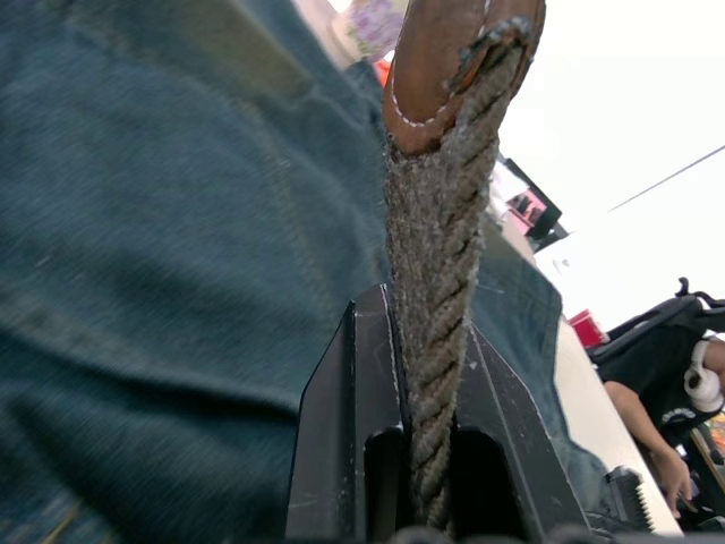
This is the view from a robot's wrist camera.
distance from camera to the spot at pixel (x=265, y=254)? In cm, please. 18.1 cm.
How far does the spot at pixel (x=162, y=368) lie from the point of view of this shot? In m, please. Approximately 0.117 m.
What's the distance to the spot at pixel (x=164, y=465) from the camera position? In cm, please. 10.2 cm or so.
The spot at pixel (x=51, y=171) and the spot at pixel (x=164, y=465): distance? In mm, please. About 88 mm.
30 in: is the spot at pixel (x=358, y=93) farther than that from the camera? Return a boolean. False
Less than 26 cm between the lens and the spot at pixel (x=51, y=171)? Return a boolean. True
